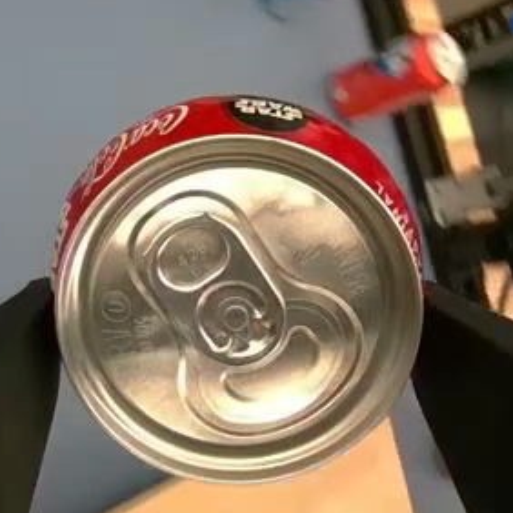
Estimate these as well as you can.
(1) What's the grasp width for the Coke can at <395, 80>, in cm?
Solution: 5.9 cm.
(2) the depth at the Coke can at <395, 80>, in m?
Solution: 0.587 m.
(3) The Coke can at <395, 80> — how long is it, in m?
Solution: 0.132 m.
